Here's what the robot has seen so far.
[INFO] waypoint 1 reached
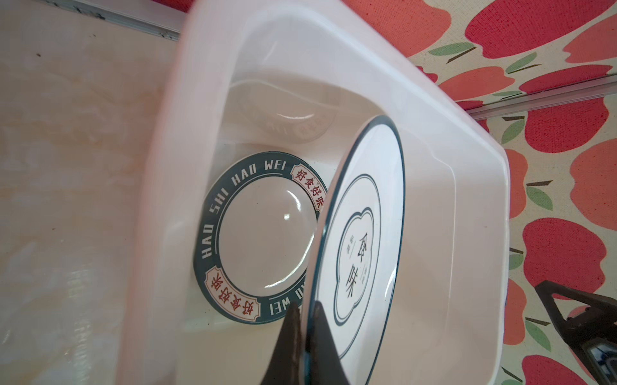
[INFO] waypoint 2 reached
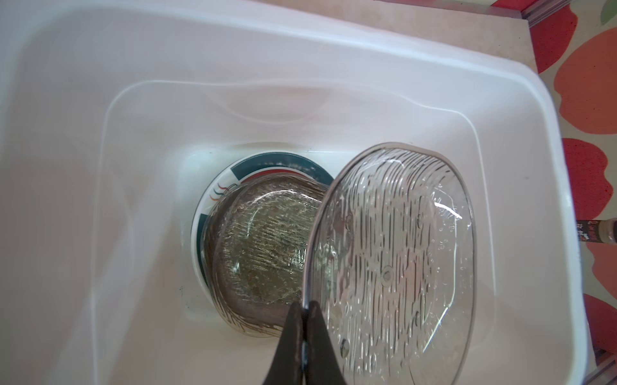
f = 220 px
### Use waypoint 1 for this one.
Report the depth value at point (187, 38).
Approximately 6.1 cm.

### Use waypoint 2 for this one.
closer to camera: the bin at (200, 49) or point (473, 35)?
The bin at (200, 49), it seems.

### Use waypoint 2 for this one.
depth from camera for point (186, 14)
Close to 9.5 cm.

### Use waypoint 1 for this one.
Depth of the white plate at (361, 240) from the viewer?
That's 16.1 cm.

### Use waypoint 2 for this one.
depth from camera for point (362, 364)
Point (362, 364) sits about 11.8 cm away.

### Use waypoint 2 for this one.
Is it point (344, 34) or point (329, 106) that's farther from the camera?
Point (329, 106) is further.

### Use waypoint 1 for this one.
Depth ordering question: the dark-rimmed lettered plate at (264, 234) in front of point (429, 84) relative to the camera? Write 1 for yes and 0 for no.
0

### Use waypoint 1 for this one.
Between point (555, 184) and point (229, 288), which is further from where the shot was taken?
Point (555, 184) is more distant.

